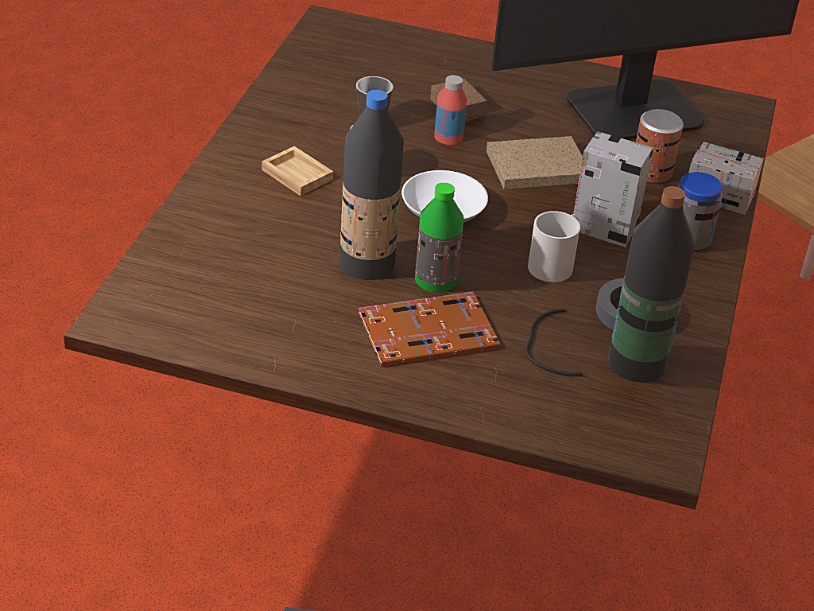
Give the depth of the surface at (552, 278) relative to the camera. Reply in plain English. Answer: Looks like 7.7 feet.
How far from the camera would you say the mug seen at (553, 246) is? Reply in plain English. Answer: Approximately 7.6 feet.
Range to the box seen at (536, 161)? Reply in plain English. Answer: Its depth is about 8.5 feet.
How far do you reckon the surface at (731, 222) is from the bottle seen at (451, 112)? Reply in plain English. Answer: It comes to 1.7 feet.
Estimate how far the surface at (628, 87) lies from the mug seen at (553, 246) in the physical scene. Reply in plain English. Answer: Estimated: 1.8 feet.
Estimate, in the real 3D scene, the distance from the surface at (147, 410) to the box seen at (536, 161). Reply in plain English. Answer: Estimated: 3.8 feet.
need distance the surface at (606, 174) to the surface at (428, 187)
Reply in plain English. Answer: ~1.0 feet
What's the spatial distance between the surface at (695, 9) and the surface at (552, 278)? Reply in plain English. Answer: approx 2.1 feet
